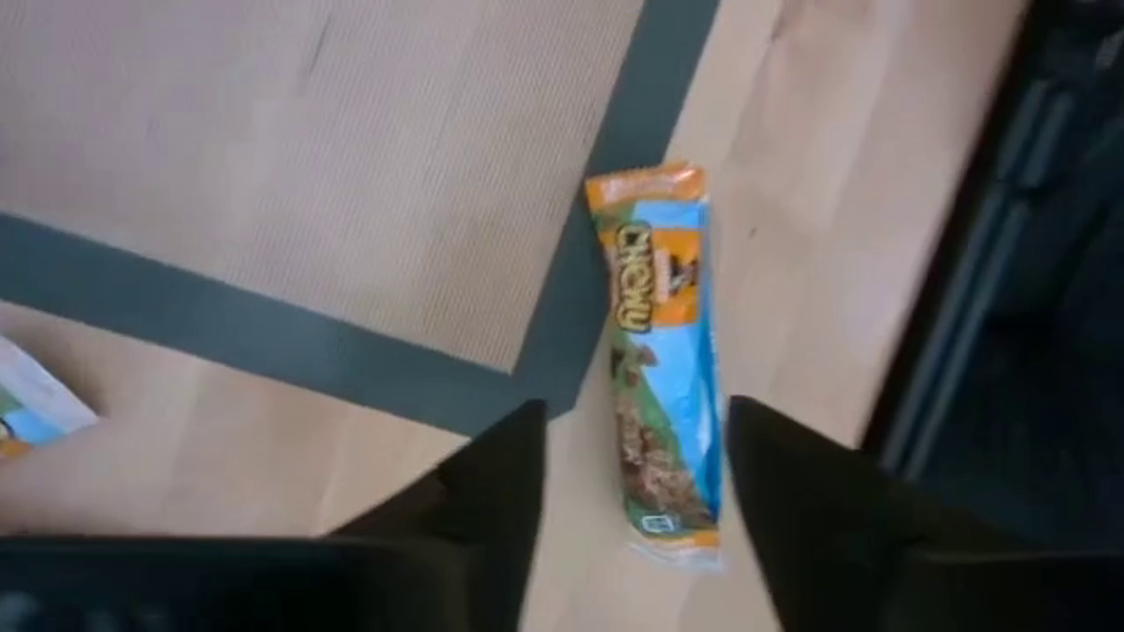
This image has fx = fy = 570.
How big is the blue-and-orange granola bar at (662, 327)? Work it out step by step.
Actual span ~ 12.5 cm
Edge pixels: (644, 169), (690, 568)
Span in the image = sqrt((690 - 644)**2 + (568 - 169)**2) = 402 px
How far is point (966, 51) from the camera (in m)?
0.195
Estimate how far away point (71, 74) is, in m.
0.148
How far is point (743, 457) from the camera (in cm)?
9.2
